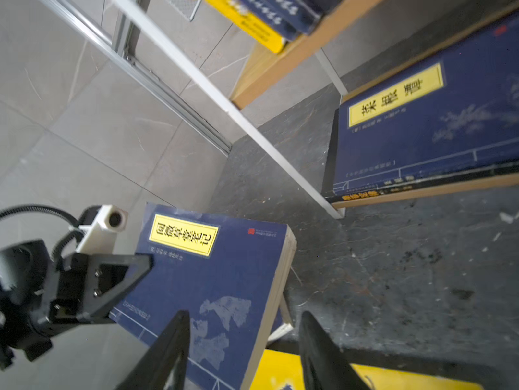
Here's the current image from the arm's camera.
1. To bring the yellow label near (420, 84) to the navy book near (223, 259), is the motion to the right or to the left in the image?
Left
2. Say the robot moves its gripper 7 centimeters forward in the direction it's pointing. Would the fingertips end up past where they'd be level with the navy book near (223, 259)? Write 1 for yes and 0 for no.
0
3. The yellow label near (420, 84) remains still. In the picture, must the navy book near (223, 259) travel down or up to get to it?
Up
